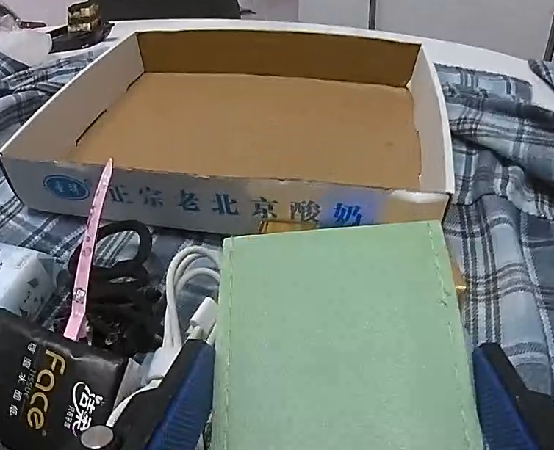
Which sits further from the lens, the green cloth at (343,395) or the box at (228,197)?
the box
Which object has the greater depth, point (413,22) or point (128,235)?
point (413,22)
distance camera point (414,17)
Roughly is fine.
50 inches
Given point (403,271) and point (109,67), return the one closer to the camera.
point (403,271)
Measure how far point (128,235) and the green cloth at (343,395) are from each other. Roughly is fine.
6 inches
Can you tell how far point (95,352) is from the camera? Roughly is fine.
5 inches
